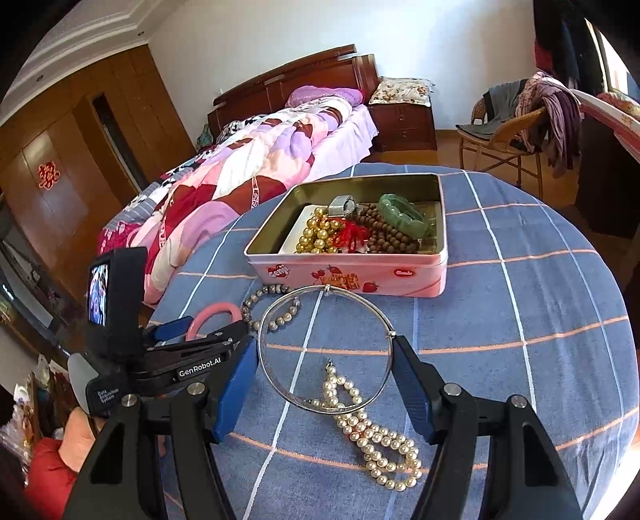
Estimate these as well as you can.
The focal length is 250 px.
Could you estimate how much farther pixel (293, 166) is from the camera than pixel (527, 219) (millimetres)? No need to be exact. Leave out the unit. 595
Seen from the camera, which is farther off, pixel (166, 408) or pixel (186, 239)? pixel (186, 239)
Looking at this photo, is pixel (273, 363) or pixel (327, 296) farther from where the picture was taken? pixel (327, 296)
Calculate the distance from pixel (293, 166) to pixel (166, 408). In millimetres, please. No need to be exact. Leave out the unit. 852
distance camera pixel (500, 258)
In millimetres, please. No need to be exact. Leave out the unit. 194
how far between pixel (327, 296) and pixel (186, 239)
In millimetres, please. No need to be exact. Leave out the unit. 548
